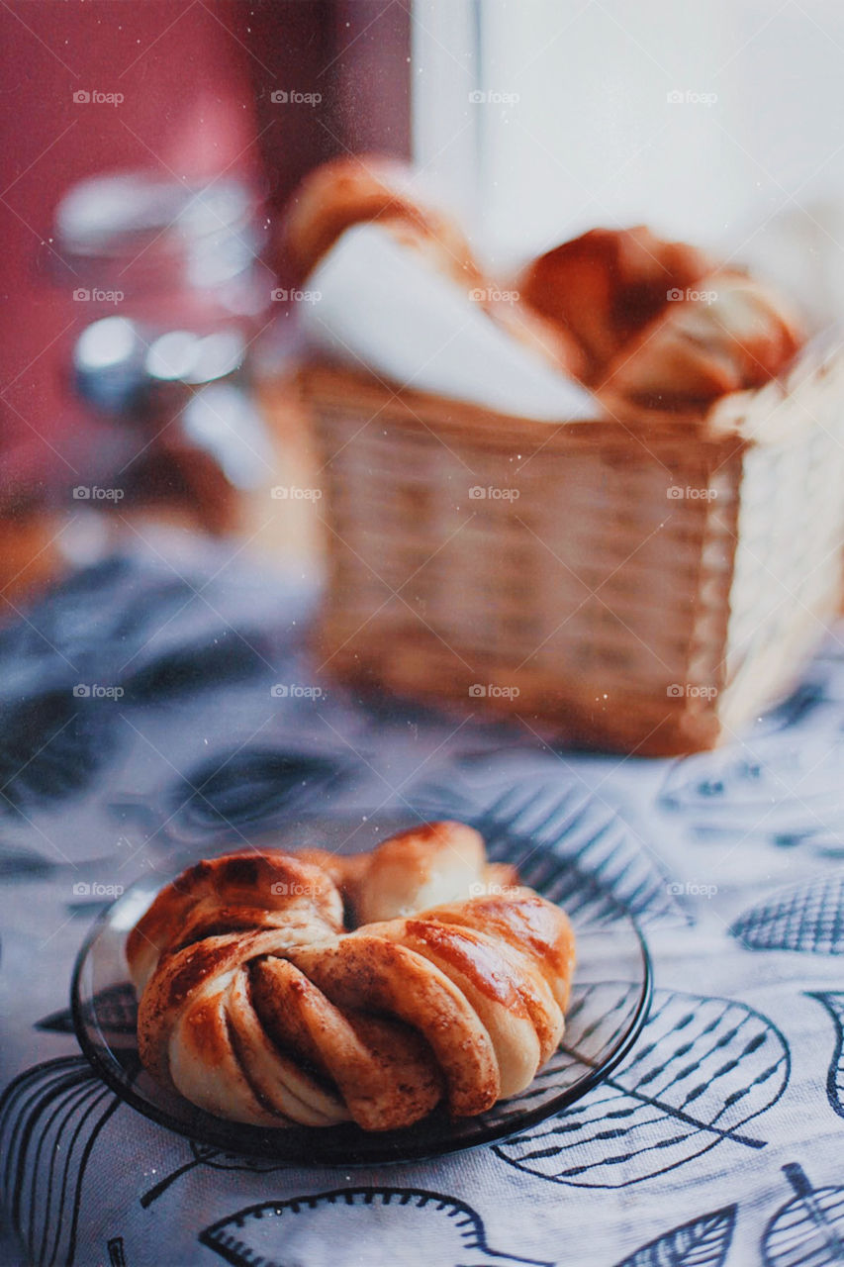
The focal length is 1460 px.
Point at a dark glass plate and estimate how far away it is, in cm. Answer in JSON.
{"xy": [431, 1136], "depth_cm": 38.7}
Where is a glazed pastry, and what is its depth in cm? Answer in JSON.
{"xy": [351, 982], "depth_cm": 38.6}
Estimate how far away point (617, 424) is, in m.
0.44
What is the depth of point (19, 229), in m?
0.43
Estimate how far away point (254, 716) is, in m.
0.47
